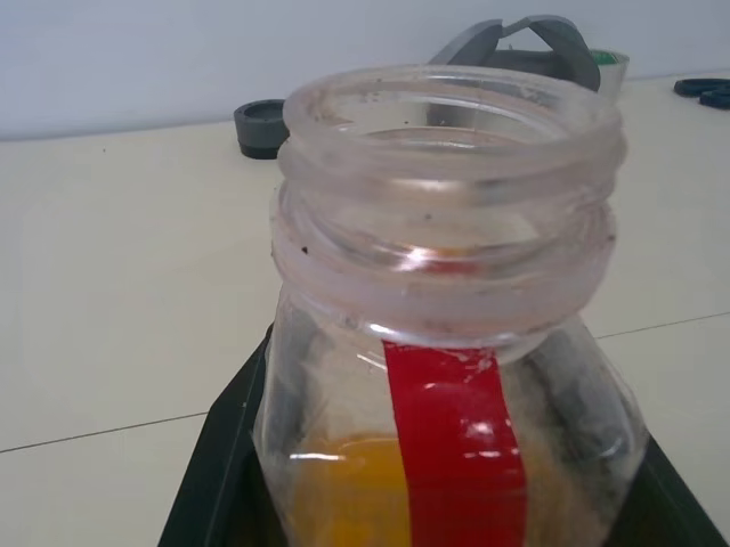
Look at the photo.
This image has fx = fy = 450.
<question>Can you measure the spot at pixel (368, 458) to the spot at pixel (250, 140), in centimetres? Answer in JSON.</question>
<answer>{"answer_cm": 38.9}</answer>
<question>How far off is the spot at pixel (234, 137) from the spot at pixel (599, 63), in centimetres? Answer in JSON.</question>
<answer>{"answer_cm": 39.0}</answer>
<question>Verify: the spot at pixel (234, 137) has smaller depth from the camera than the spot at pixel (384, 482). Answer in JSON.</question>
<answer>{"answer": false}</answer>
<question>How far is the spot at pixel (599, 63) from where the picture was taken, in centimetres? Answer in JSON.</question>
<answer>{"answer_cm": 46.5}</answer>
<question>Say how far the spot at pixel (384, 482) is from the spot at pixel (654, 491). In centimetres, please. Answer in JSON.</question>
<answer>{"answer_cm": 4.0}</answer>
<question>When you look at this photo, can you tell me which of the two, the spot at pixel (104, 426) or the spot at pixel (654, 491), is positioned farther away from the camera that took it? Answer in JSON.</question>
<answer>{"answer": "spot at pixel (104, 426)"}</answer>
